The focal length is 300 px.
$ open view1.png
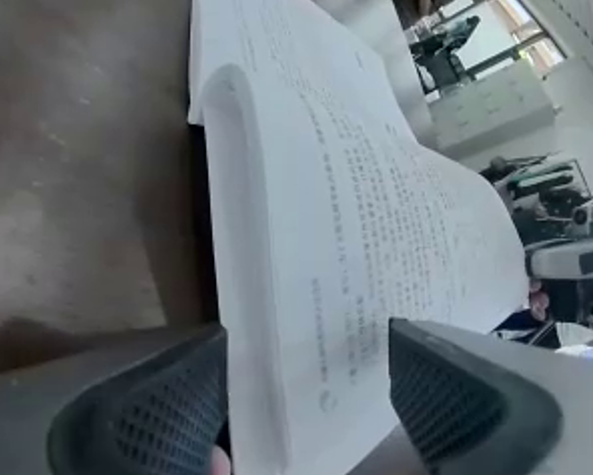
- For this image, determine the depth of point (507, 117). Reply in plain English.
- Depth: 319.7 cm.
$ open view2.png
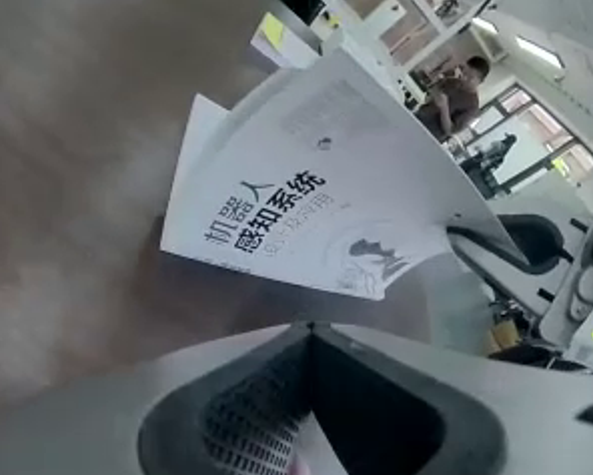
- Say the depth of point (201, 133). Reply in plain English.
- The depth is 28.3 cm.
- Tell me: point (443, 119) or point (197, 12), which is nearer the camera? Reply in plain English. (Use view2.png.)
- Point (197, 12) is closest.
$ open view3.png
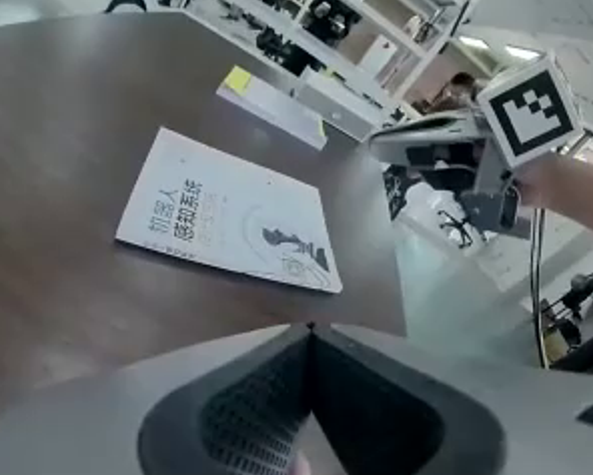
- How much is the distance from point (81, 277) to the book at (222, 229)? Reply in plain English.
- About 16.0 cm apart.
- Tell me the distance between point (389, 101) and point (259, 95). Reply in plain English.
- Estimated: 165.1 cm.
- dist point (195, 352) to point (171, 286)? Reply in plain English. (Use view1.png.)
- It comes to 3.4 cm.
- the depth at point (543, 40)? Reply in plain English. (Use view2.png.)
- It's roughly 284.8 cm from the lens.
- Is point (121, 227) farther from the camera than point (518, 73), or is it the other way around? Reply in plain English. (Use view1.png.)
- Point (518, 73).
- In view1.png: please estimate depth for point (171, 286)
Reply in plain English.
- Depth: 10.4 cm.
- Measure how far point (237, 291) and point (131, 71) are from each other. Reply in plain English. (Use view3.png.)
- About 42.5 cm.
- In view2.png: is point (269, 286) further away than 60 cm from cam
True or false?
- false
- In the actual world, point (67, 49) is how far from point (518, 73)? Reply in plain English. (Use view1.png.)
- It's about 485.2 cm.
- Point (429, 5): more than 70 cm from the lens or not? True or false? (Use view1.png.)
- true
